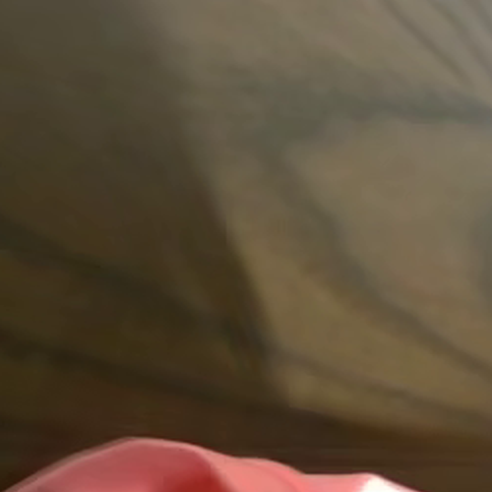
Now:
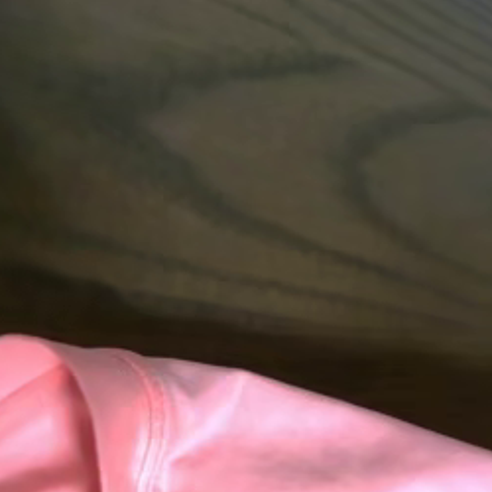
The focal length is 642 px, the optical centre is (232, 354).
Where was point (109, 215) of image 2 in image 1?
[237, 283]
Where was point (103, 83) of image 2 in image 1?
[254, 93]
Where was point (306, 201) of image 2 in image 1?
[442, 284]
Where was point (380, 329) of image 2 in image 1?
[488, 447]
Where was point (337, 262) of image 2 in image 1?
[461, 363]
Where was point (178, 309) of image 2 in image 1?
[298, 422]
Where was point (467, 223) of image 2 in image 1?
out of view
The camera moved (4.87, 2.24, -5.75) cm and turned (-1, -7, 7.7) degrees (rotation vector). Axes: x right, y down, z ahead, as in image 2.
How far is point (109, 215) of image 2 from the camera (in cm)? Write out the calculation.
Match in image 1: (237, 283)
Lens distortion: small
Corrected for the turn = (237, 283) rotated by (1, 7, -7.7) degrees = (305, 266)
Disparity in x = 305 − 109 = 196 px
Pixels from centre = 305 − 232 = 73 px
Depth = (focal length × move right − pixels from centre × move ahead) ÷ disparity = (642 × 4.87 − 73 × (-5.75)) ÷ 196 = (3126.54 − (-419.75)) ÷ 196 = 3546.29 ÷ 196 = 18.1 cm
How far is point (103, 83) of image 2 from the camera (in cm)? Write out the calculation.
Match in image 1: (254, 93)
Lens distortion: small
Corrected for the turn = (254, 93) rotated by (1, 7, -7.7) degrees = (297, 72)
Disparity in x = 297 − 103 = 194 px
Pixels from centre = 297 − 232 = 65 px
Depth = (focal length × move right − pixels from centre × move ahead) ÷ disparity = (642 × 4.87 − 65 × (-5.75)) ÷ 194 = (3126.54 − (-373.75)) ÷ 194 = 3500.29 ÷ 194 = 18.0 cm
